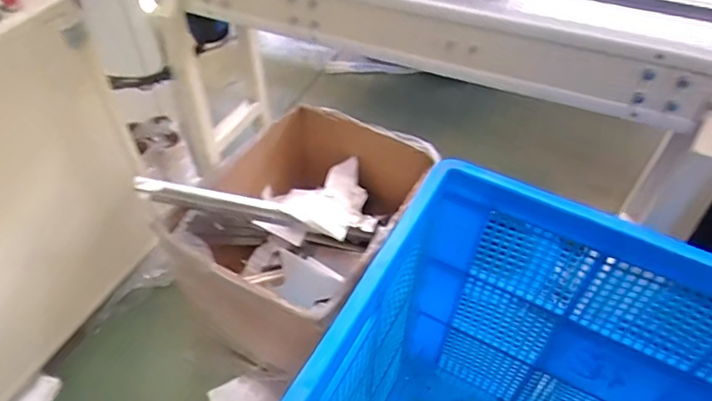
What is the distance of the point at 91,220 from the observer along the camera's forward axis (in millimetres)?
1247

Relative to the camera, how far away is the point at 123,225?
4.440 ft

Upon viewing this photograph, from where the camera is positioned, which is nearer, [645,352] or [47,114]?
[645,352]

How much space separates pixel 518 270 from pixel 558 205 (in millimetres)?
140

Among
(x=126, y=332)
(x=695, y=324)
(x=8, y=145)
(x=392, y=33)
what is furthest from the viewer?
(x=126, y=332)

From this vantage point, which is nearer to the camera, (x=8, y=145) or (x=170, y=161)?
(x=8, y=145)

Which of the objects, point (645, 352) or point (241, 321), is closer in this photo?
point (645, 352)

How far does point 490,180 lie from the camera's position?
64.9cm

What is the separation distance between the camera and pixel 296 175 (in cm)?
150.5

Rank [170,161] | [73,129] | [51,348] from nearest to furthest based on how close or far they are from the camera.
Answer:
[73,129] < [51,348] < [170,161]

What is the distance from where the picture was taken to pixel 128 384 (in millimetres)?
1329

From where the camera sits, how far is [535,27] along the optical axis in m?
0.73

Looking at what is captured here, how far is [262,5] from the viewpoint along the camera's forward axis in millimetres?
908

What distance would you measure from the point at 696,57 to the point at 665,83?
0.193 feet

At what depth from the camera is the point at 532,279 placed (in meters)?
0.72

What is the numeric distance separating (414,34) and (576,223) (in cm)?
38.4

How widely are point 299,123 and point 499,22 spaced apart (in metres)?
0.74

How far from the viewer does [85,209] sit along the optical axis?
47.83 inches

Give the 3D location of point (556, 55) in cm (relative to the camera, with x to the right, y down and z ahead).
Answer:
(28.6, -20.6, 74.2)

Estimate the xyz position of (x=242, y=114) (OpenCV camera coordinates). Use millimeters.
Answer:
(-277, -210, 1272)

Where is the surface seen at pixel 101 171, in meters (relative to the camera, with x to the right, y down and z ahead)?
(-0.596, -0.067, 1.221)

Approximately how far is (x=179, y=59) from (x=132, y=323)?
76.0cm

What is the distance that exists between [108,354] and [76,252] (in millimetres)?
310
